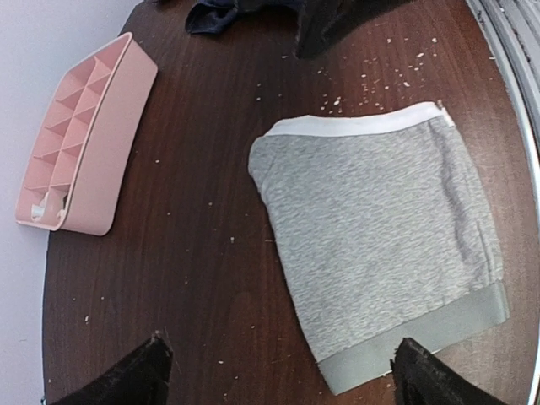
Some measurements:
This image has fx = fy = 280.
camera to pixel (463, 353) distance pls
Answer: 0.174 metres
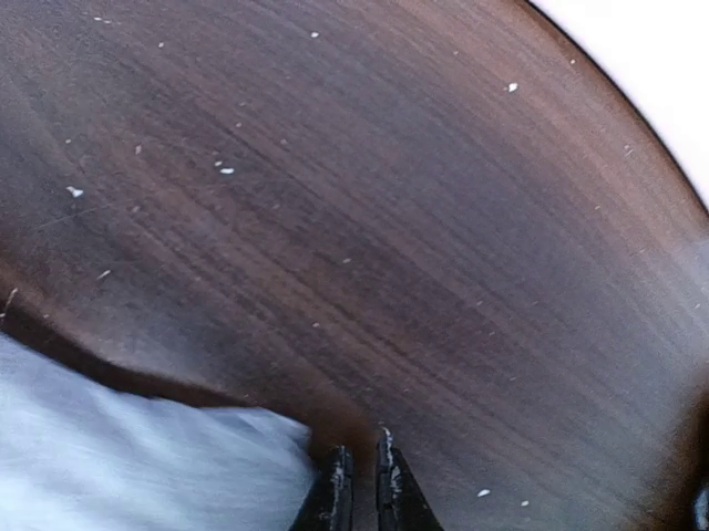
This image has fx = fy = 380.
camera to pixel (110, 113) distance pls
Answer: 0.093 metres
